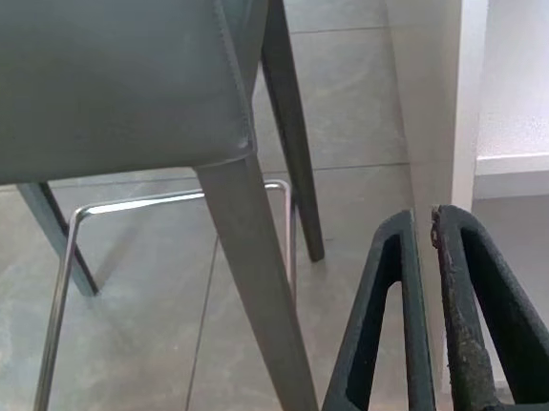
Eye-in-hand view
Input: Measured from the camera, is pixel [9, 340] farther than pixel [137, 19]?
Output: Yes
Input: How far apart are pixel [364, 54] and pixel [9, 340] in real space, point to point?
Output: Around 1016 millimetres
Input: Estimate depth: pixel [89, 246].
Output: Around 1175 millimetres
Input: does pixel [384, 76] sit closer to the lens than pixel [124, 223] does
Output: No
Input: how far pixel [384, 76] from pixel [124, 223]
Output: Around 688 millimetres
